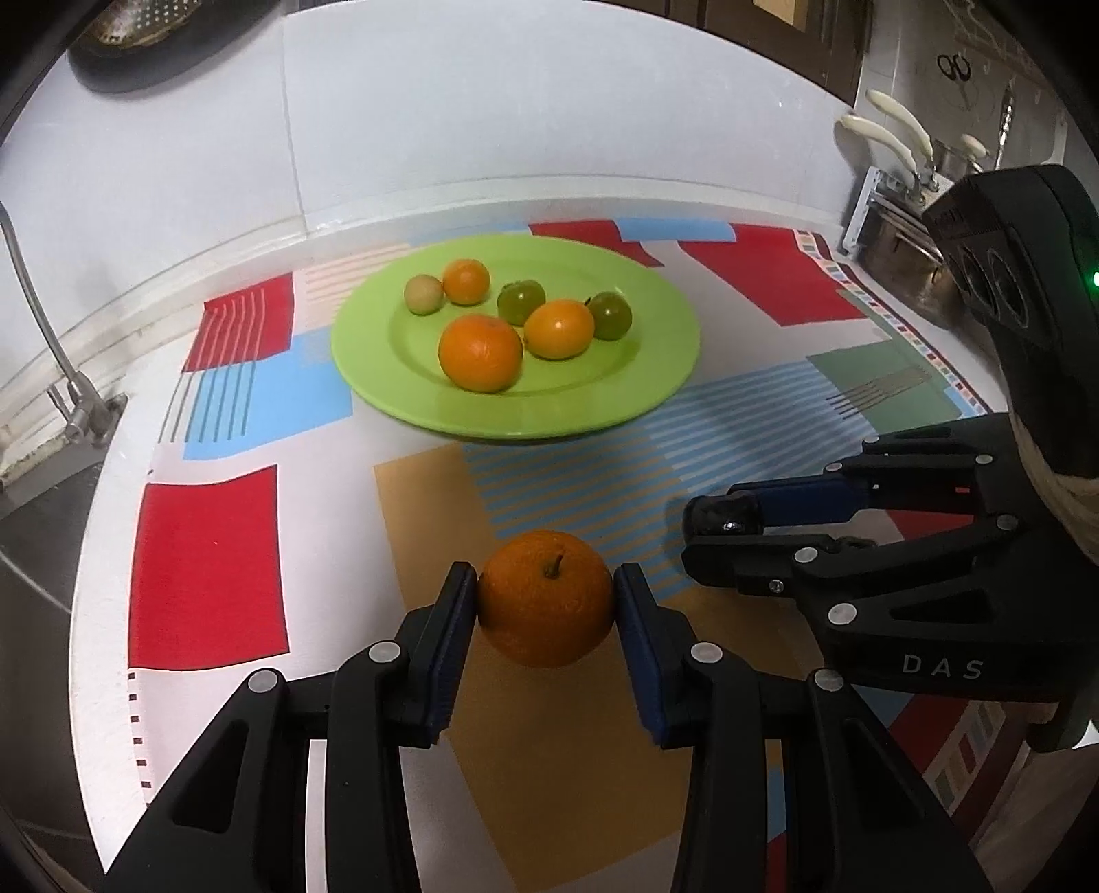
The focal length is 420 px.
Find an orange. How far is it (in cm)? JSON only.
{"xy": [544, 595], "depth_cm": 10.2}
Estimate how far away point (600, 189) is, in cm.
33.7
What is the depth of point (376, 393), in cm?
18.3
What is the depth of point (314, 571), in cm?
14.6
